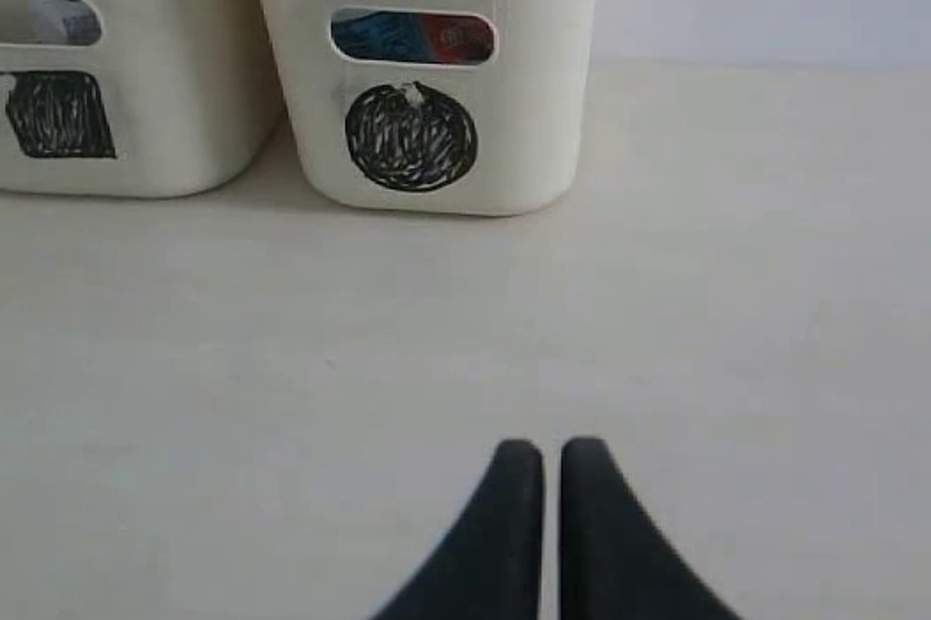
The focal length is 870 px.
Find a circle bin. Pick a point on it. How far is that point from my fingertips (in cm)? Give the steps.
Where the fingertips would meet: at (559, 497), depth ≈ 12.0 cm
Circle bin: at (508, 108), depth ≈ 43.0 cm
Forward = object depth - fingertip depth = 43.0 - 12.0 = 31.0 cm
Right of the fingertips ≈ -2.6 cm
Down from the fingertips ≈ -10.9 cm
Total distance = sqrt(forward^2 + right^2 + down^2) = sqrt(31.0^2 + (-2.6)^2 + (-10.9)^2) = 33.0 cm
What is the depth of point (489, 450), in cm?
34.3
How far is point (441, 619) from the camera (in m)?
0.074
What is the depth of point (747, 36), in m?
0.641
